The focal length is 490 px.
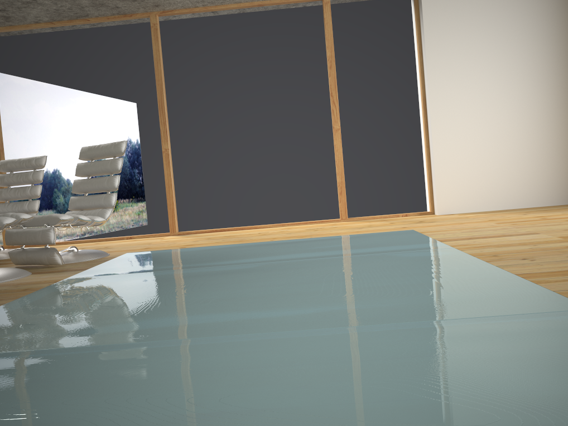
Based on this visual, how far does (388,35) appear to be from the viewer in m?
5.26

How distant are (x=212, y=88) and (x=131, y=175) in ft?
4.30

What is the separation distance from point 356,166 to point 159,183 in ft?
7.12

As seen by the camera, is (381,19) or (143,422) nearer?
(143,422)

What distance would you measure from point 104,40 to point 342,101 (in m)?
2.69

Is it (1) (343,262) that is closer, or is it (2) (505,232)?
(1) (343,262)

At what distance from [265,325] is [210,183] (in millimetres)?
3849

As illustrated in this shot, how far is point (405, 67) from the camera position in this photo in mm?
5273

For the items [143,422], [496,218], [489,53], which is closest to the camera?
[143,422]

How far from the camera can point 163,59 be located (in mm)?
5357

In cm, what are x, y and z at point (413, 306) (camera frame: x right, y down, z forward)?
(47, 34, 180)

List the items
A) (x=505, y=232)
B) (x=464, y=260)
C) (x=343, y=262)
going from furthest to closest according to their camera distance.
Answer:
(x=505, y=232), (x=343, y=262), (x=464, y=260)

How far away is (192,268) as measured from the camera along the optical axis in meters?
3.09

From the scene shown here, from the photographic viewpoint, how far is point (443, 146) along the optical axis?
517cm

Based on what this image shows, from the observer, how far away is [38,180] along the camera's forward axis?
4.99 metres

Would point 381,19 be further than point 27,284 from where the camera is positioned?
Yes

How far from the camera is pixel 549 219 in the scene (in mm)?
4039

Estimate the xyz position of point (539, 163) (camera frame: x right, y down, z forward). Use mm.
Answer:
(2661, -515, 5146)

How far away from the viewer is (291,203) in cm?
541

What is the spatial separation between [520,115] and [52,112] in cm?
503

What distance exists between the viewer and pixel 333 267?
2700 mm

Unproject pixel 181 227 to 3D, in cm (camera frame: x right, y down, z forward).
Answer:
(-113, 16, 547)

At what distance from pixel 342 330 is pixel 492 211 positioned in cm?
404
